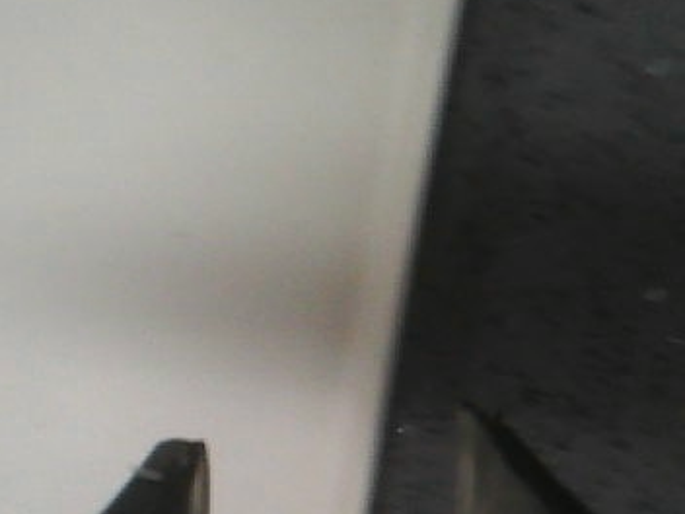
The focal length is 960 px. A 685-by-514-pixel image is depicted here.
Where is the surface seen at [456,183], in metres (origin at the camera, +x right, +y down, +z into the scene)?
(0.025, -0.016, 0.214)

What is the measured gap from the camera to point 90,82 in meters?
0.205

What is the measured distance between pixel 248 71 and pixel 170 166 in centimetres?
2.7

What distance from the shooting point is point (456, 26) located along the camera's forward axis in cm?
21.2

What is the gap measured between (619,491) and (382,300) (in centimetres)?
7.2

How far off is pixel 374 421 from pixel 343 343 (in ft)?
0.062

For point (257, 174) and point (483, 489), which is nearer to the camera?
point (483, 489)

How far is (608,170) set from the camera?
0.217 m

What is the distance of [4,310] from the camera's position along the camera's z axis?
207mm

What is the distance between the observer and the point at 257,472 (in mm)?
215

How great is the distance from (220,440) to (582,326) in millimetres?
85

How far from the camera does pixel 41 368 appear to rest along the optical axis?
209 millimetres

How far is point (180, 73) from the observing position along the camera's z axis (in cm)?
20.6

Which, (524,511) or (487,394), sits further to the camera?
(487,394)

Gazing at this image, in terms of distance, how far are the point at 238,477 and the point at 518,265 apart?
79mm

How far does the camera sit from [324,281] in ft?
0.696

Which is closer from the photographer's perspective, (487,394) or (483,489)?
(483,489)

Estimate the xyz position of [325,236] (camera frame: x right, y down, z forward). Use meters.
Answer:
(-0.004, -0.005, 0.211)

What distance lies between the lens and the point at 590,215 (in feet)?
0.712

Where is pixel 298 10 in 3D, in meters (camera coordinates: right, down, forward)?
(-0.010, -0.053, 0.207)

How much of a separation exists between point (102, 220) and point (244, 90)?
42mm
